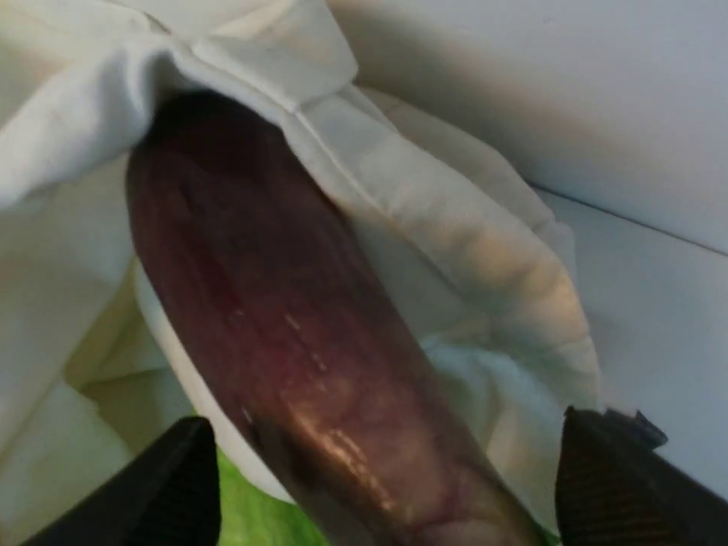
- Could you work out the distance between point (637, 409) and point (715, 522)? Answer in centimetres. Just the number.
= 19.9
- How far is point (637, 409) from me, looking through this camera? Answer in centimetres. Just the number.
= 26.5
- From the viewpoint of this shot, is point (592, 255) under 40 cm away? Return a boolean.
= True
